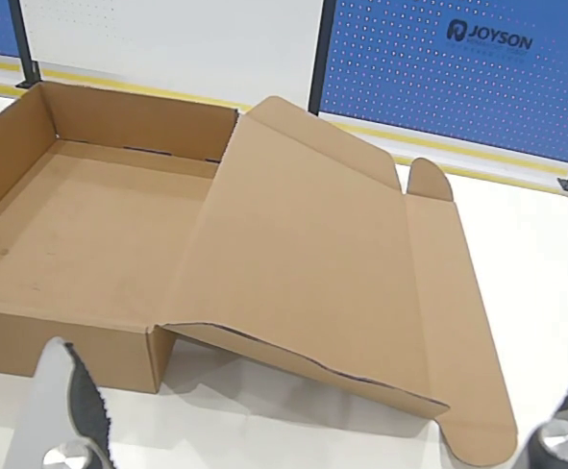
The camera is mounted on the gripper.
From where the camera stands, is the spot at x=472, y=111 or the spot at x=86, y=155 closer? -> the spot at x=86, y=155
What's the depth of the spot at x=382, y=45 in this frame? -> 2.27 m
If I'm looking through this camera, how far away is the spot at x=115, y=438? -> 0.28 m
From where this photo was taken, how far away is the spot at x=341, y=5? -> 2.21 m
